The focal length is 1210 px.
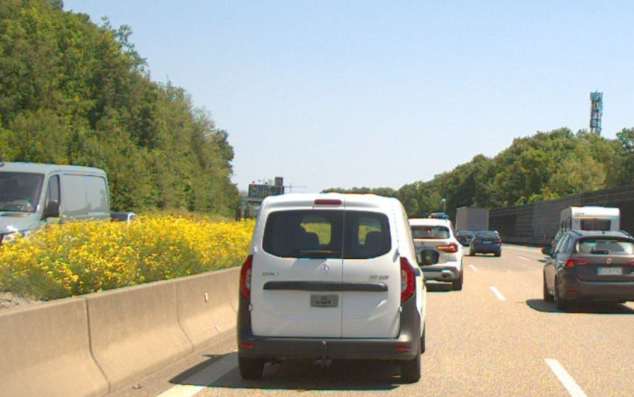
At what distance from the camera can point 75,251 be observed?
15084mm

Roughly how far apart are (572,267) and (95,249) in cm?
1096

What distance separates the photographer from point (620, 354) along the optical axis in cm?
1477

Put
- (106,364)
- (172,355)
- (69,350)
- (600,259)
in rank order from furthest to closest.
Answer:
(600,259) → (172,355) → (106,364) → (69,350)

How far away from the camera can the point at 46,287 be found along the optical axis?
509 inches

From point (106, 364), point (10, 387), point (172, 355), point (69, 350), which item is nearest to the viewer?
point (10, 387)

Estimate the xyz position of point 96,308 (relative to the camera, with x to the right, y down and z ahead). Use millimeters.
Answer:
(-1975, 946, 11209)

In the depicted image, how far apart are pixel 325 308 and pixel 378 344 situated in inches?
21.9

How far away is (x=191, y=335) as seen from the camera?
48.4 feet

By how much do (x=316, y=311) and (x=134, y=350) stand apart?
2.37 metres

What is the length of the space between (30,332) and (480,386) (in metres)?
4.50

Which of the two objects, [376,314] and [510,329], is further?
[510,329]

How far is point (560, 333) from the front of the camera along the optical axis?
58.3 feet

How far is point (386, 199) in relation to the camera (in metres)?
10.9

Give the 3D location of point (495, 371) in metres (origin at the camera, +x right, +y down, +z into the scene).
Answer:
(1.94, 1.80, 13.07)

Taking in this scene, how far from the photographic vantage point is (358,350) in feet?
34.6

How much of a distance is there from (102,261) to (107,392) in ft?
8.12

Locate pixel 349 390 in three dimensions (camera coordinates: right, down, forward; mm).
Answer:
(314, 1737, 11491)

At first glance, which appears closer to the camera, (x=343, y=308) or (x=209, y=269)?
(x=343, y=308)

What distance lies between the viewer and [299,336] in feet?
35.2

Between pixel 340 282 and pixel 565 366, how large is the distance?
4017 millimetres

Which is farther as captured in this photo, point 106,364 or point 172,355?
point 172,355

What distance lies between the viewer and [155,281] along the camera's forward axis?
15481 millimetres
